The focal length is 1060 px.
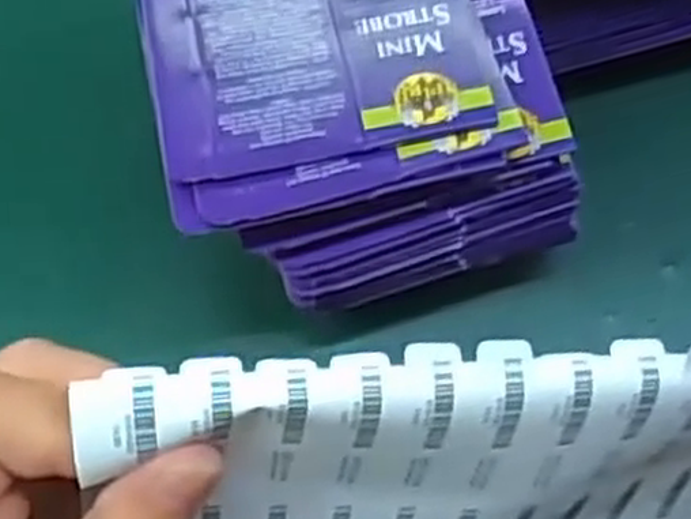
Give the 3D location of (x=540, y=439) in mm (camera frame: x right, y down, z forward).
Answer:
(45, 41, 241)

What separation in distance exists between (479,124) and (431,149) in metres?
0.015

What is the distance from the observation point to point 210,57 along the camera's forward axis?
0.315m

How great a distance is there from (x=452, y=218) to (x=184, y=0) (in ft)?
0.347

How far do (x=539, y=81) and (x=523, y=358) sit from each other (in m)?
0.118

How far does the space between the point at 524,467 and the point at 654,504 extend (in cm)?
6.2

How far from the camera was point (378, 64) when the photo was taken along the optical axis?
1.021 ft

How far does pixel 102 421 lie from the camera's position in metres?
0.219

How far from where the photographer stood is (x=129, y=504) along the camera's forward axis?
0.224 meters

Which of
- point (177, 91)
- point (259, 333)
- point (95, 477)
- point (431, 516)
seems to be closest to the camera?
point (95, 477)

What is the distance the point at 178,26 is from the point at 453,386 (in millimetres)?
153

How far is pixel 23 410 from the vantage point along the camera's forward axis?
220 millimetres

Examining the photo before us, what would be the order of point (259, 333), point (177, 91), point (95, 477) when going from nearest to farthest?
1. point (95, 477)
2. point (177, 91)
3. point (259, 333)

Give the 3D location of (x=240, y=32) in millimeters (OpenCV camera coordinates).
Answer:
(-32, -69, 319)

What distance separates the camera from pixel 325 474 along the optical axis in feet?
0.812

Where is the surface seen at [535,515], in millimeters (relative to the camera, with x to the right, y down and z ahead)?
(49, 66, 271)

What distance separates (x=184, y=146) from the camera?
0.301m

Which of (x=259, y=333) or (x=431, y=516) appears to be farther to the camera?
(x=259, y=333)

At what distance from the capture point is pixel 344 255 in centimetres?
32.0

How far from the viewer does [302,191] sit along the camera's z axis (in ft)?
0.983

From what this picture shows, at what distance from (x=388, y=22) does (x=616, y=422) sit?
143 millimetres

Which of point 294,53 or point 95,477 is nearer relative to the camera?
point 95,477
